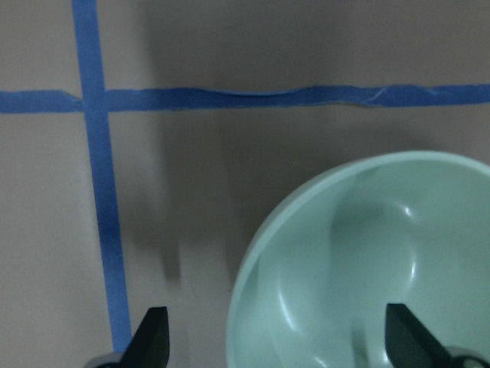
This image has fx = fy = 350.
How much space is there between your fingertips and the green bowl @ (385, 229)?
0.071 m.
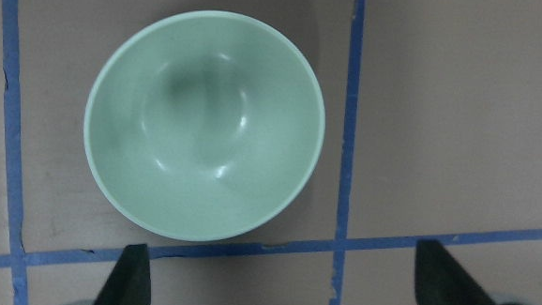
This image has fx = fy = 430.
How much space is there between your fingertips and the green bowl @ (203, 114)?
0.156 m.
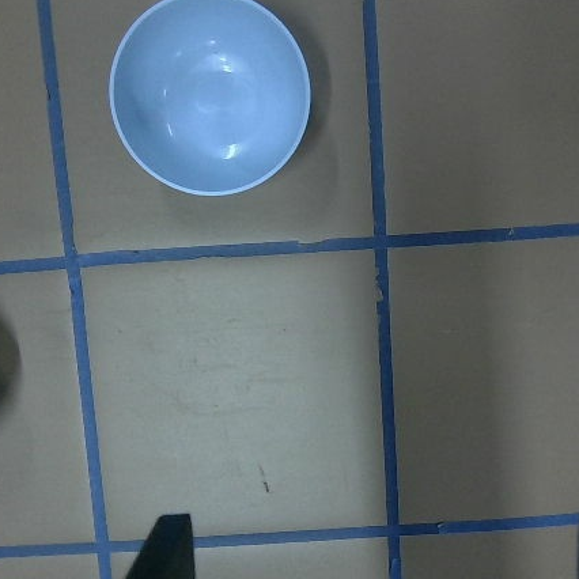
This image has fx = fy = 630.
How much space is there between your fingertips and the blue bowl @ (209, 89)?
0.387 m.
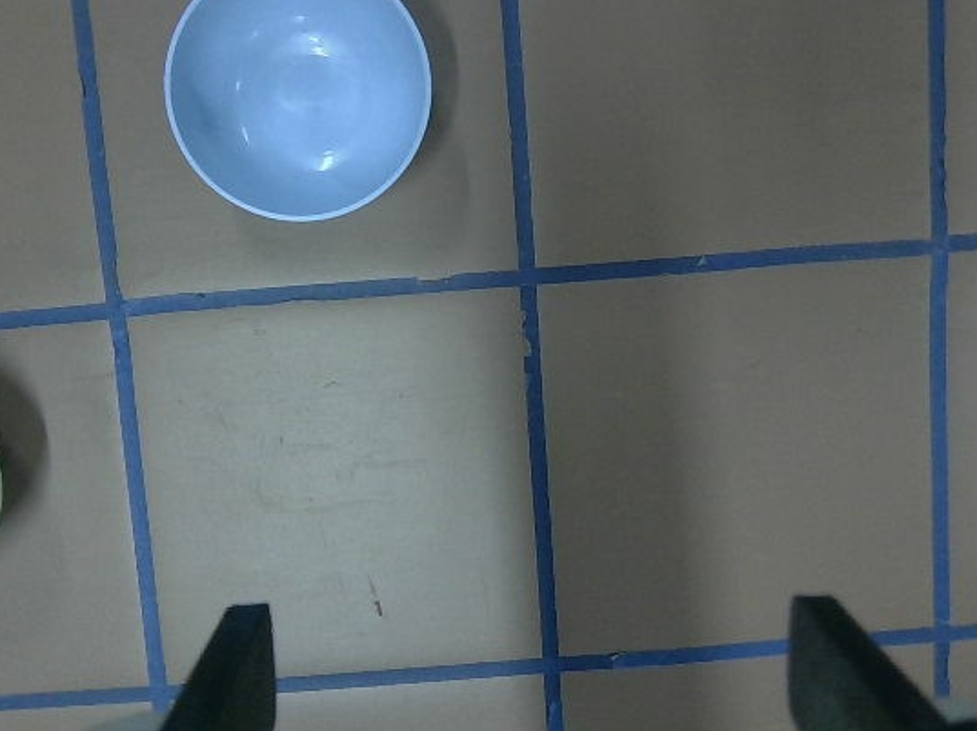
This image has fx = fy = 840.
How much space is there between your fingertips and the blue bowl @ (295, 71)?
0.380 m.
